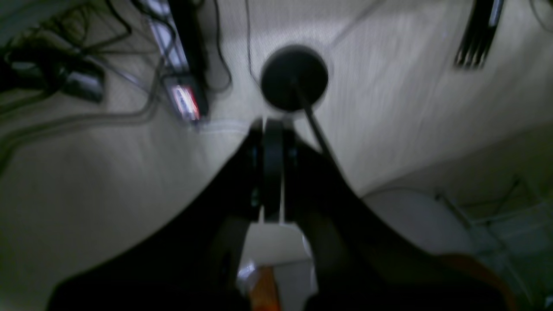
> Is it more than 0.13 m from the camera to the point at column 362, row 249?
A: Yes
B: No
B: No
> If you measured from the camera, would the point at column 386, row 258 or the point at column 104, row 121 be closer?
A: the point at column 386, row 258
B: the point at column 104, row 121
A: the point at column 386, row 258
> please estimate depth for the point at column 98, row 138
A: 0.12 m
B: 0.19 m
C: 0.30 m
C: 0.30 m
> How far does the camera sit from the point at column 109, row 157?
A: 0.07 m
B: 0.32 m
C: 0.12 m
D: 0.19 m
B: 0.32 m
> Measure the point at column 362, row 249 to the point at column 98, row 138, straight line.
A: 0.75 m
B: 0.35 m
B: 0.35 m
